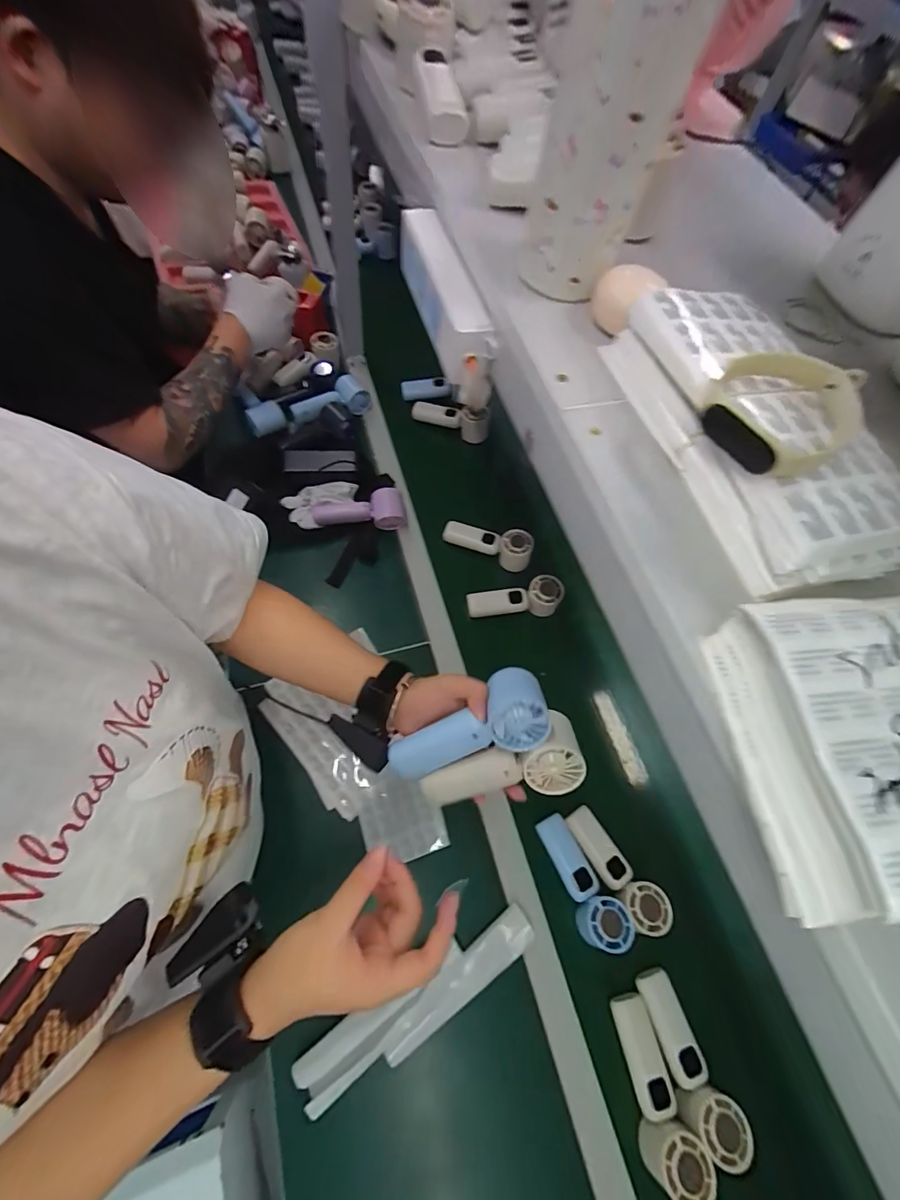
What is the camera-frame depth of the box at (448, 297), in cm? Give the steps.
Edges: (402, 216), (465, 373)
Real size parallel to the image plane ~ 15.4 cm
Apparent size = sqrt((465 - 402)**2 + (373 - 216)**2) = 169 px
Focal length ~ 420 px
Depth = focal length * real size / apparent size = 420 * 15.4 / 169 = 38.3 cm
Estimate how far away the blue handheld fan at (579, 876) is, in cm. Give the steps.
Edges: (535, 825), (625, 953)
Real size parallel to the image plane ~ 20.2 cm
Apparent size = sqrt((625 - 535)**2 + (953 - 825)**2) = 156 px
Depth = focal length * real size / apparent size = 420 * 20.2 / 156 = 54.4 cm
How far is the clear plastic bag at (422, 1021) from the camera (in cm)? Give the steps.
Edges: (299, 1090), (532, 928)
Real size parallel to the image plane ~ 32.7 cm
Apparent size = sqrt((532 - 299)**2 + (1090 - 928)**2) = 284 px
Depth = focal length * real size / apparent size = 420 * 32.7 / 284 = 48.4 cm
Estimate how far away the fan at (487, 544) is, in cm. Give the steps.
Edges: (446, 523), (529, 562)
Real size parallel to the image plane ~ 15.9 cm
Apparent size = sqrt((529 - 446)**2 + (562 - 523)**2) = 92 px
Depth = focal length * real size / apparent size = 420 * 15.9 / 92 = 72.6 cm
